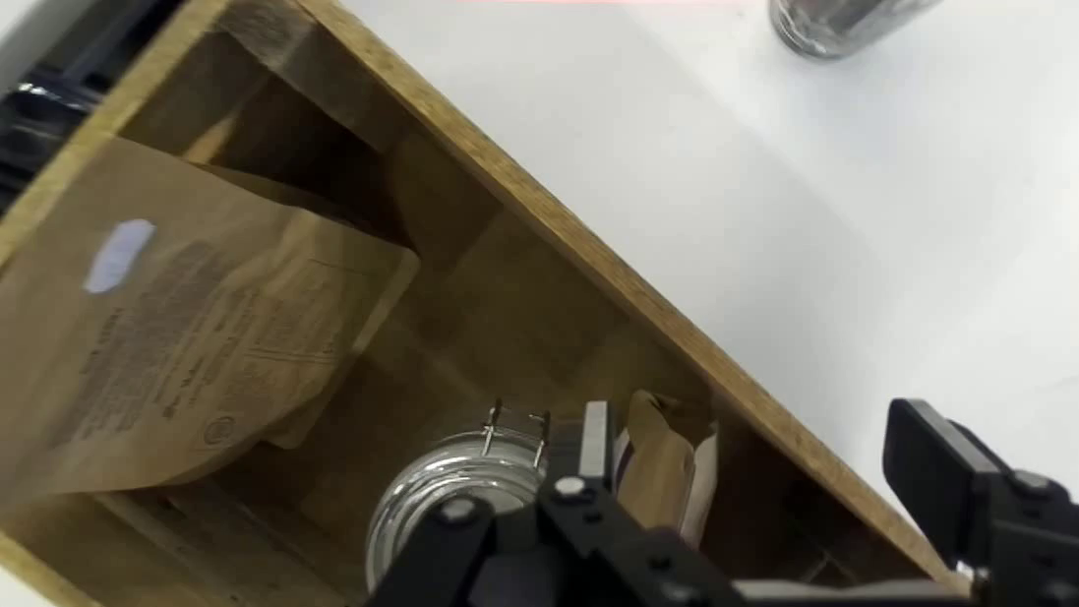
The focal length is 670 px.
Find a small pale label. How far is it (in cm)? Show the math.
Pixel: (119, 256)
Opposite edges: (93, 293), (142, 219)
Size in pixels = √((142 - 93)² + (293 - 219)²) = 89 px
True size ≈ 2.6 cm
Distance = focal length · true size / size in pixels = 670 · 2.6 / 89 = 19.6 cm
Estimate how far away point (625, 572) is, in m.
0.09
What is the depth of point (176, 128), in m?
0.24
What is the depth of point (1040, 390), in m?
0.40
